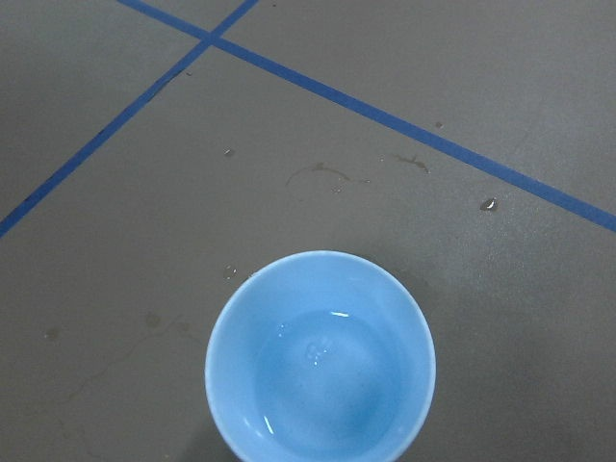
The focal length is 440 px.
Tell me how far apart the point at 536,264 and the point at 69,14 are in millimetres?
412

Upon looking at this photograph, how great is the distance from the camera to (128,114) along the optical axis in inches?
12.63

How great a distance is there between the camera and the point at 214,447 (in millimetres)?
215

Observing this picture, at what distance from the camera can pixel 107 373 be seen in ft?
0.774

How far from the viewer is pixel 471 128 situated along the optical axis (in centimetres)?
29.1

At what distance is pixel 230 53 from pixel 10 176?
0.180 metres

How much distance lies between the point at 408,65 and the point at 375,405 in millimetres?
234

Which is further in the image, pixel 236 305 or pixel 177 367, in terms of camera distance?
pixel 177 367

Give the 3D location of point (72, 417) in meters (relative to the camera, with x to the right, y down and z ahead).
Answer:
(-0.121, 0.096, 0.227)

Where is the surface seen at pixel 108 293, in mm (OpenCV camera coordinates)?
(-116, 37, 258)

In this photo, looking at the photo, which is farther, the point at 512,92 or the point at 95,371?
the point at 512,92

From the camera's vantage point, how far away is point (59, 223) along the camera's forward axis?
28.2 cm

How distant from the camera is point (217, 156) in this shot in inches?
11.70

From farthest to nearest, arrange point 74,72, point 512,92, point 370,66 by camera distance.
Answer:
point 74,72
point 370,66
point 512,92

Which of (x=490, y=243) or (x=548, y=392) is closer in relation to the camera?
(x=548, y=392)

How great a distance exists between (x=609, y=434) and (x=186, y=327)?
0.215 meters

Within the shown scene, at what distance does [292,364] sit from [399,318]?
6.9 centimetres

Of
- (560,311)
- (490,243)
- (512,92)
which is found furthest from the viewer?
(512,92)

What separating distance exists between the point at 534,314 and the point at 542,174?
0.295 feet

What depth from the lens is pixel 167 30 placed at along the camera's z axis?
1.181ft

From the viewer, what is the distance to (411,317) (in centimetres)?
15.9

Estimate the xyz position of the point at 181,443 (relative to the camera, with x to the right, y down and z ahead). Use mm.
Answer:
(-62, 105, 217)

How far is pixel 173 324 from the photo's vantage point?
246 millimetres
